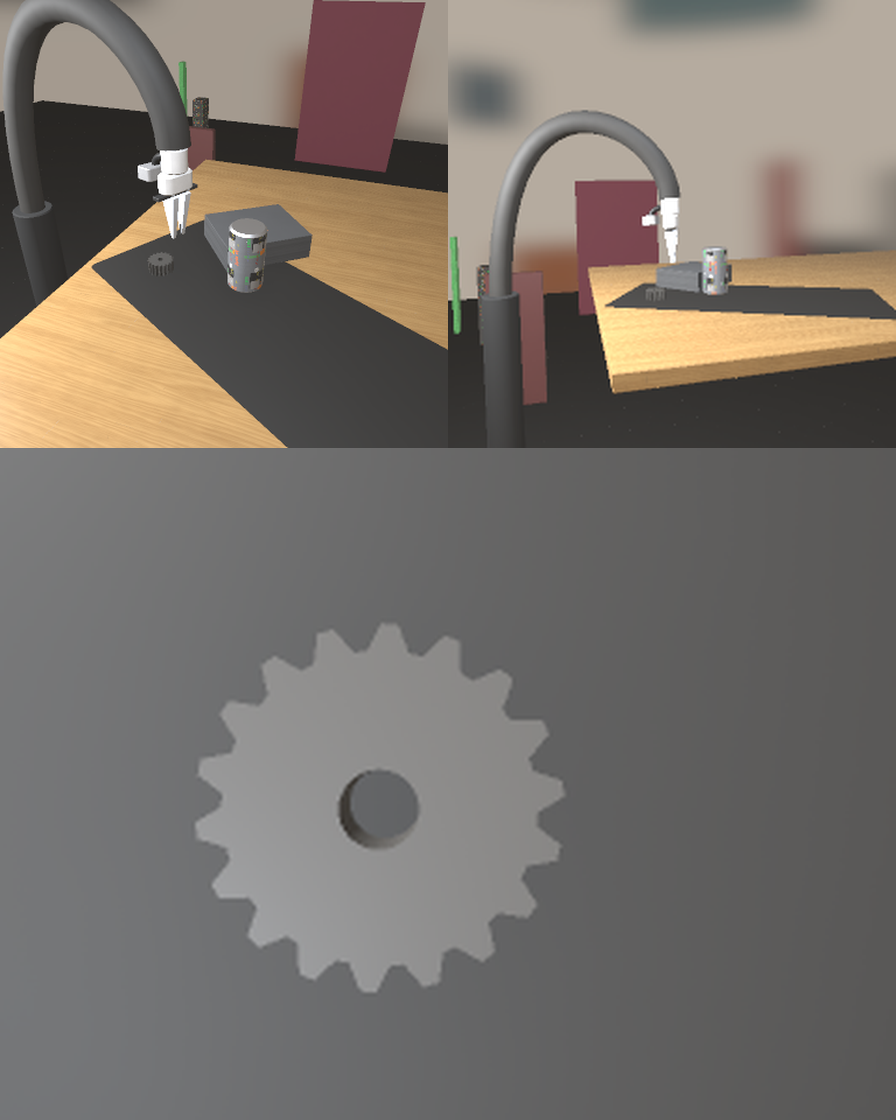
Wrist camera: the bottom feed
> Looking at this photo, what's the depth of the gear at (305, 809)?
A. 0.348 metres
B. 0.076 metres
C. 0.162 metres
C.
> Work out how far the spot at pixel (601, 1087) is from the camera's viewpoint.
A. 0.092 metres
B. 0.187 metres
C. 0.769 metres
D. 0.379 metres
B.
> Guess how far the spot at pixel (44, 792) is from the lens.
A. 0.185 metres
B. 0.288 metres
A.
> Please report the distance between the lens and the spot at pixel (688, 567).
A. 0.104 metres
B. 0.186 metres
B.
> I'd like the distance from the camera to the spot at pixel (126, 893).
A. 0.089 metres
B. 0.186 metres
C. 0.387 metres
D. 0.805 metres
B.
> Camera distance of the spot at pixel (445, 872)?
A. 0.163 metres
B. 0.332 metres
A.
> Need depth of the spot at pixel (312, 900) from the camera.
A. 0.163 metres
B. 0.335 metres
A.
